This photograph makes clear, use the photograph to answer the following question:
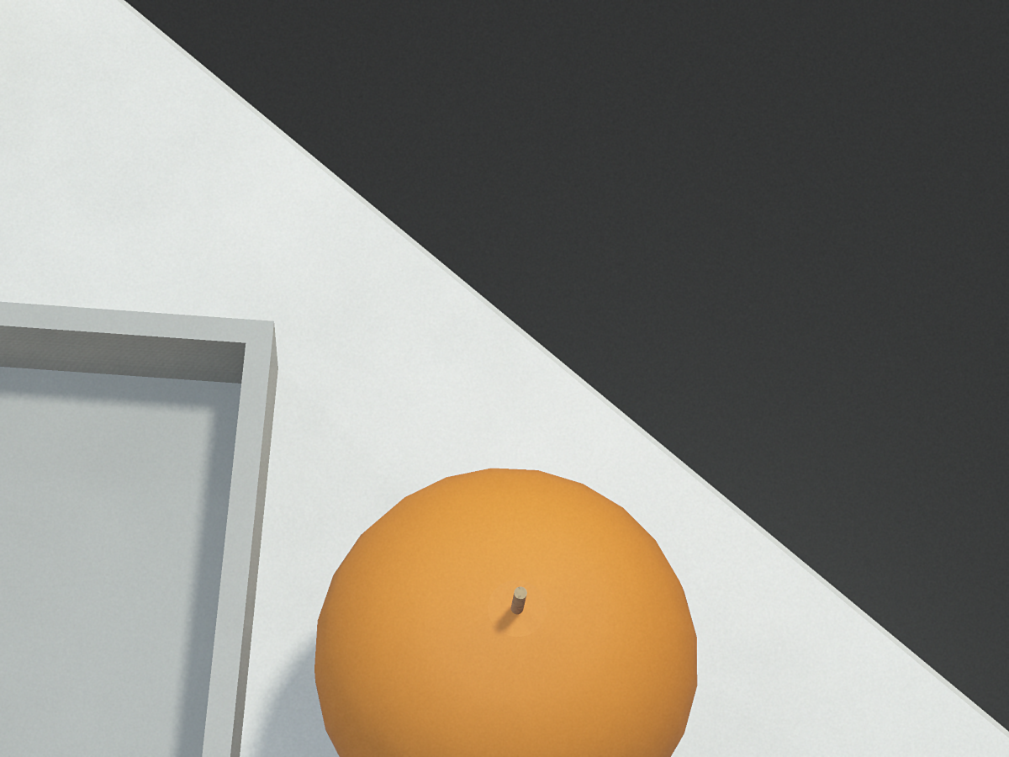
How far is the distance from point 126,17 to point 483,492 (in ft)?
0.613

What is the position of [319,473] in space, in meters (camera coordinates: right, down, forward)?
(-0.044, 0.022, 0.525)

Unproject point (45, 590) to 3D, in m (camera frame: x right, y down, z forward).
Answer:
(-0.105, 0.048, 0.507)

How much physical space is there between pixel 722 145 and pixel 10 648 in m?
1.107

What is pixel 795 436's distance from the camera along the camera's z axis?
4.826 ft

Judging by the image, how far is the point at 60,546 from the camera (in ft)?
1.677

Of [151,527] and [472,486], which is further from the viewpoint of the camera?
[151,527]

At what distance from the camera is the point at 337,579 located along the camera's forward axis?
463 millimetres

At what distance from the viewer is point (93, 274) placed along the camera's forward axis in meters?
0.542

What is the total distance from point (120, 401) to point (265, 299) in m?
0.044

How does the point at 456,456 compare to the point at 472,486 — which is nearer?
the point at 472,486

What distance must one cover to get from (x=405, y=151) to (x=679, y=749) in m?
1.065

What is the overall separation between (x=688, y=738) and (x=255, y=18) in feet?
3.732

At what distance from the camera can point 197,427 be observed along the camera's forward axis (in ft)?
1.721

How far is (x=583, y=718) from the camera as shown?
436 millimetres

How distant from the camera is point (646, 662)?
444 millimetres

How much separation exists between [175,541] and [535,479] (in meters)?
0.098

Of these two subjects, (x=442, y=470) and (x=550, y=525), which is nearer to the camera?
(x=550, y=525)

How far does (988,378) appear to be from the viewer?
4.907 feet

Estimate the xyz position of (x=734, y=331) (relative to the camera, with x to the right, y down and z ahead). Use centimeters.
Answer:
(15.5, -3.1, 149.8)

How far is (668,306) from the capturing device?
4.929ft
